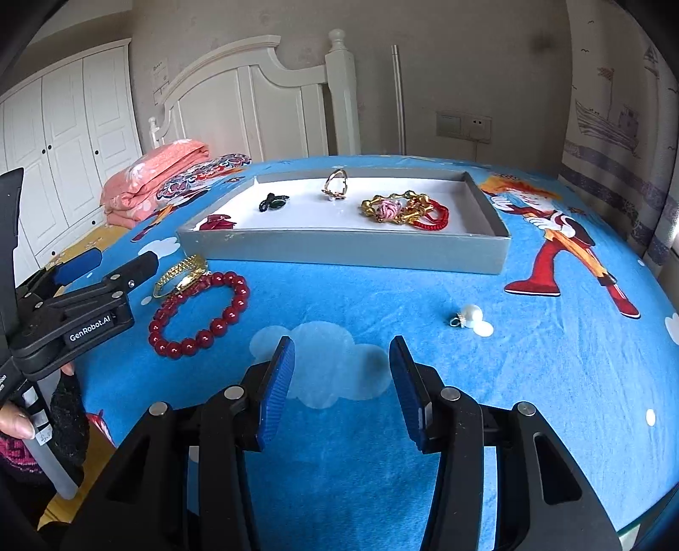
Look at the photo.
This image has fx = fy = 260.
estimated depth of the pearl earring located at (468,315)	13.6 cm
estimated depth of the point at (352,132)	77.7 cm
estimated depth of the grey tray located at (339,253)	19.4 cm
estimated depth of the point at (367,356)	13.5 cm
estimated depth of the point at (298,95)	77.3 cm
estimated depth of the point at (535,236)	21.5 cm
